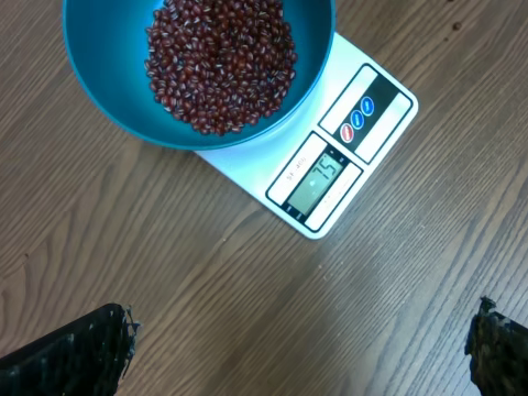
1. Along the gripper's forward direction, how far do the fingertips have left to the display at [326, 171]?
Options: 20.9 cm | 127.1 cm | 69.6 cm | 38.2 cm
20.9 cm
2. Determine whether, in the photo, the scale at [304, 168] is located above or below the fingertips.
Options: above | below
above
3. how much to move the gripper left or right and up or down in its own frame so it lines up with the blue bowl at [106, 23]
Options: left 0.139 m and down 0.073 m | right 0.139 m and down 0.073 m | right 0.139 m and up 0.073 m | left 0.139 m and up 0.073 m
left 0.139 m and up 0.073 m
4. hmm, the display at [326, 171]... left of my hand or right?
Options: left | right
right
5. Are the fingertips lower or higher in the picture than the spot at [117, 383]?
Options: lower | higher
higher
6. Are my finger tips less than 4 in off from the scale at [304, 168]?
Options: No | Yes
No
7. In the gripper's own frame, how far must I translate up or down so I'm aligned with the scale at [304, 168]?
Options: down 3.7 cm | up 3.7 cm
down 3.7 cm
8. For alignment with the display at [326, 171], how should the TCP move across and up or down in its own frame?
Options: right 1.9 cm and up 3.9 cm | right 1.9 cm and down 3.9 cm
right 1.9 cm and down 3.9 cm
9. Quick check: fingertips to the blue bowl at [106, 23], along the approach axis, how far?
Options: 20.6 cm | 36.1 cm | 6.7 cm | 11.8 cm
20.6 cm
